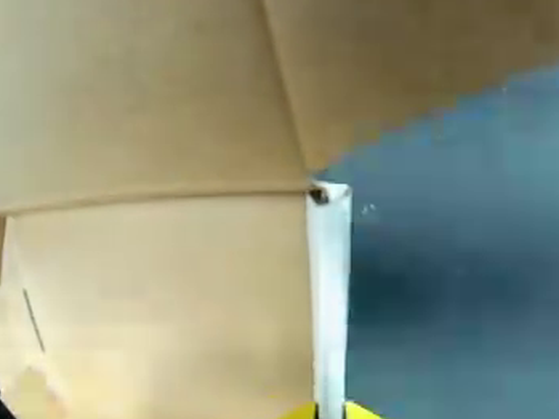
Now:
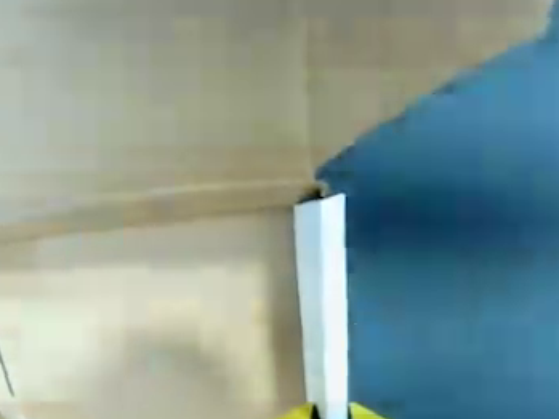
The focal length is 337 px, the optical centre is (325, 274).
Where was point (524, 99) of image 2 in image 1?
[535, 207]
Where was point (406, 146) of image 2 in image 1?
[427, 238]
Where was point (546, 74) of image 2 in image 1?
out of view
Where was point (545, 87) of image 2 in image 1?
[558, 196]
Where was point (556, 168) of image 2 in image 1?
[552, 268]
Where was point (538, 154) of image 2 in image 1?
[538, 255]
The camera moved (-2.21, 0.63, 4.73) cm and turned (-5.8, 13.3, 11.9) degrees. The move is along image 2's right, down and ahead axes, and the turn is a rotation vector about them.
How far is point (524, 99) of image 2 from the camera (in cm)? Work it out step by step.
Match in image 1: (535, 207)
Lens distortion: too large to triangulate
Depth: about 10.3 cm
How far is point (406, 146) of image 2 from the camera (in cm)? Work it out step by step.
Match in image 1: (427, 238)
Lens distortion: too large to triangulate
Depth: about 10.8 cm
